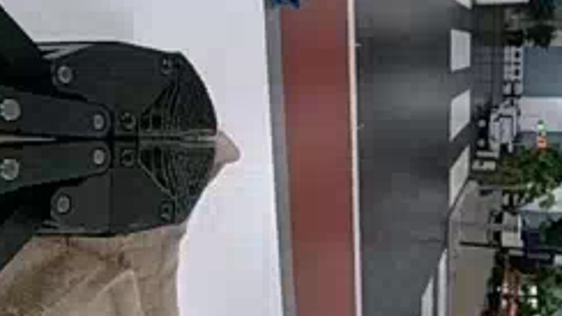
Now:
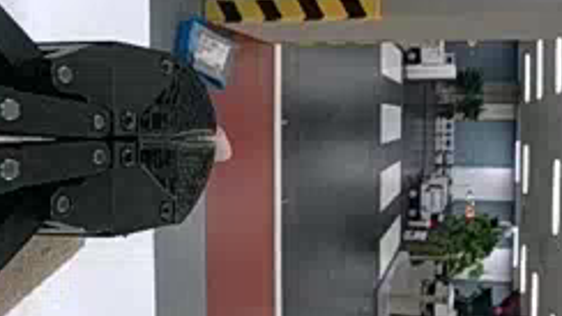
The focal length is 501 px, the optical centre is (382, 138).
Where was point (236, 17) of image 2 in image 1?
out of view
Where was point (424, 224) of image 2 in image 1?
[493, 155]
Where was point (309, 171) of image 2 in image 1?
[383, 98]
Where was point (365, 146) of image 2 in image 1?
[436, 73]
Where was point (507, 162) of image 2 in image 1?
out of view
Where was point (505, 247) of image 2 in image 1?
out of view
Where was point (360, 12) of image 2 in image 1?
out of view
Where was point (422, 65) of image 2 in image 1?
out of view
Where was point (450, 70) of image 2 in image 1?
out of view
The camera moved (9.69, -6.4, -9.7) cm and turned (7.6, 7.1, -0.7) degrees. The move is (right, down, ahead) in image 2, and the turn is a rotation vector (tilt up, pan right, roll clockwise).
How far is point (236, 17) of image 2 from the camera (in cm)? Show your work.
Match in image 1: out of view, so can't triangulate
Depth by eye ~ 221.5 cm
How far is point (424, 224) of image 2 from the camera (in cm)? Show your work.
Match in image 1: (493, 155)
Lens distortion: small
Without the rotation = (493, 155) rotated by (-7.6, -7.1, 0.7) degrees = (430, 222)
Parallax in x = 430 - 424 = 6 px, too small to triangulate
Depth by eye ~ 943.2 cm
